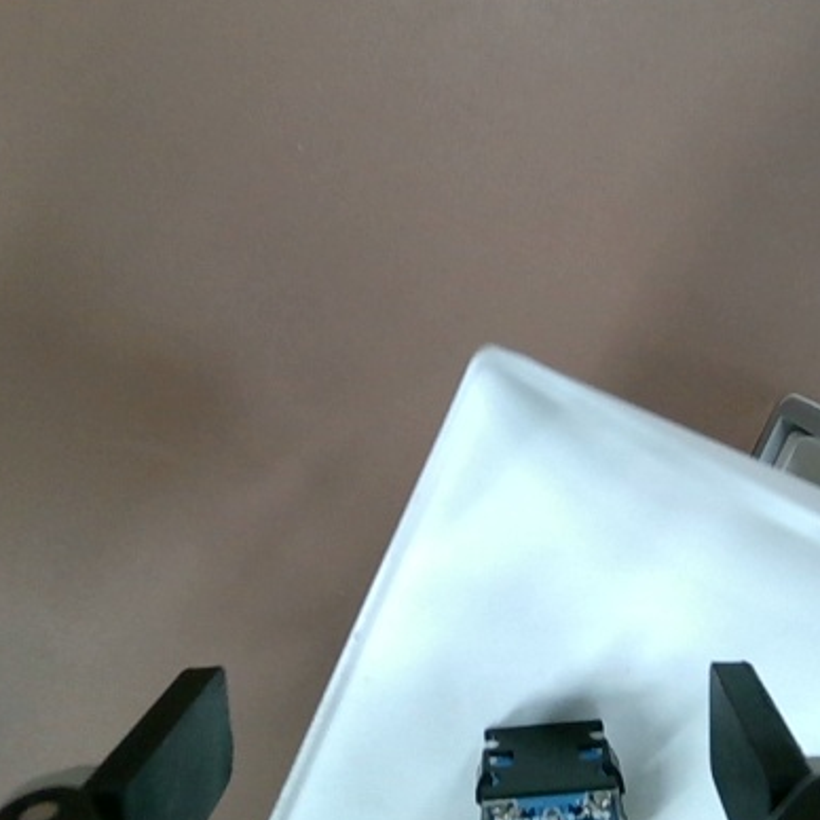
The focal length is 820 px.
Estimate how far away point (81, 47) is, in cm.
37.7
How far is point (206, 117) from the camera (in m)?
0.386
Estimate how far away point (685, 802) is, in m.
0.226
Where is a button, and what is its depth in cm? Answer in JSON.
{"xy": [556, 816], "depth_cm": 19.7}
